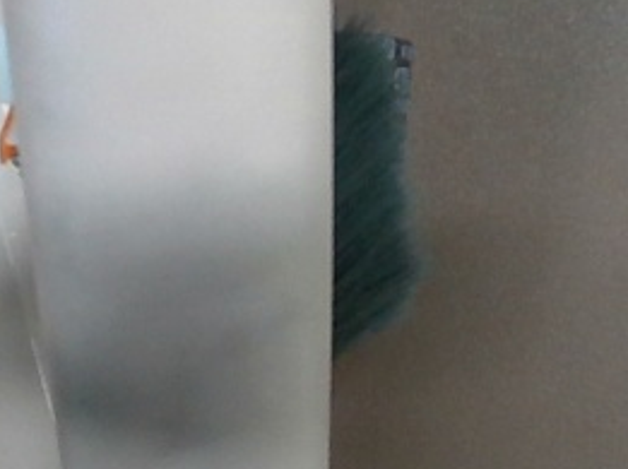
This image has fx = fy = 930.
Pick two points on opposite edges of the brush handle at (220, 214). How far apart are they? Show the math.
Physical size ~ 3.7 cm
Opposite edges: (30, 218), (331, 212)
Size in the image = sqrt((331 - 30)**2 + (218 - 212)**2) = 301 px
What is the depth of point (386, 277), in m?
0.177
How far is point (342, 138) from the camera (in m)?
0.169
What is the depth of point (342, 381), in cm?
18.2
